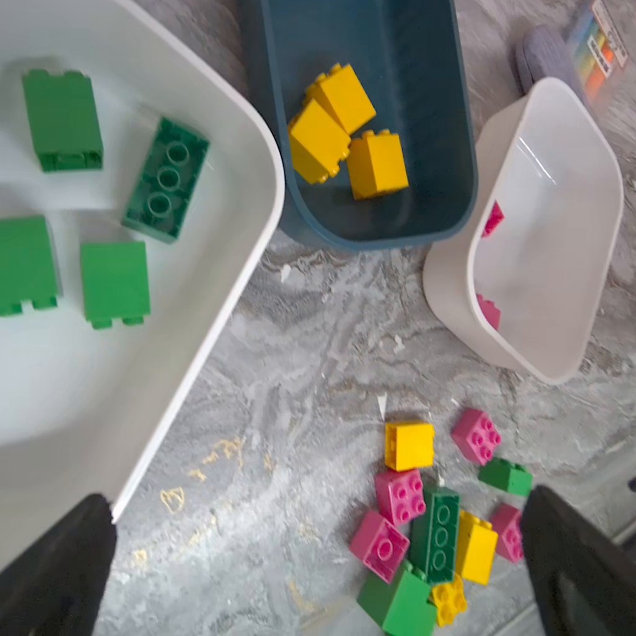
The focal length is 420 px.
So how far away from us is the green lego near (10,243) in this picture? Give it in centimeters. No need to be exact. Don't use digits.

Twenty centimetres

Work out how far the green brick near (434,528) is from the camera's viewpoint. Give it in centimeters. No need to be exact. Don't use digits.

Thirty-four centimetres

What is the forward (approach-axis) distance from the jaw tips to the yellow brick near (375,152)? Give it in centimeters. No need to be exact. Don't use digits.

Twenty-six centimetres

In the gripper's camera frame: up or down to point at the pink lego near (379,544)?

Down

